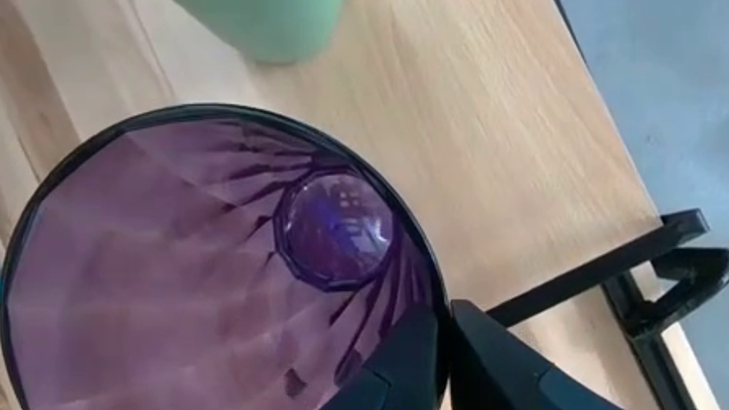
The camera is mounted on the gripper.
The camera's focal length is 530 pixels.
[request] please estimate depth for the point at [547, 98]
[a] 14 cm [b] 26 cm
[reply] b
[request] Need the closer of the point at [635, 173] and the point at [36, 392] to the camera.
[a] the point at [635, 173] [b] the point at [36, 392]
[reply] b
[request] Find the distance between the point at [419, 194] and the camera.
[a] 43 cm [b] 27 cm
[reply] b
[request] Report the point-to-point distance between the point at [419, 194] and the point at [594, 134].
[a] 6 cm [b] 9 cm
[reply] b
